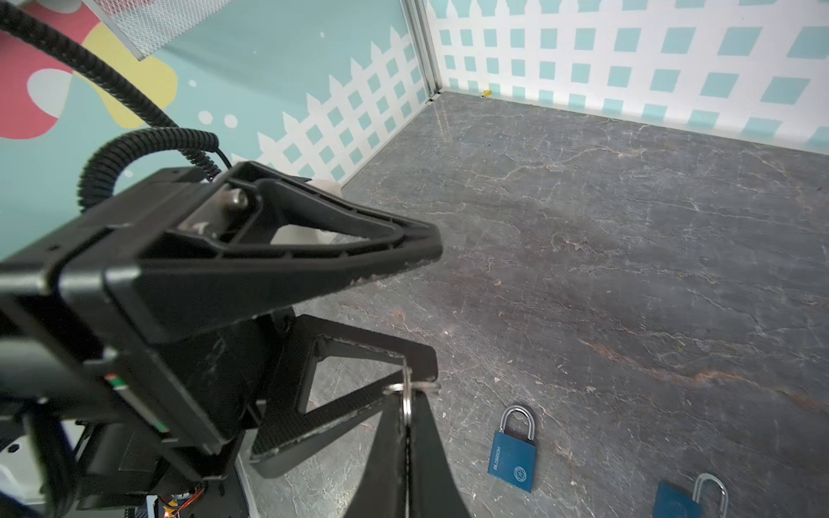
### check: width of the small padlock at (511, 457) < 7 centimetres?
Yes.

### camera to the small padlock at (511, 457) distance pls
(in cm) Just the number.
26.6

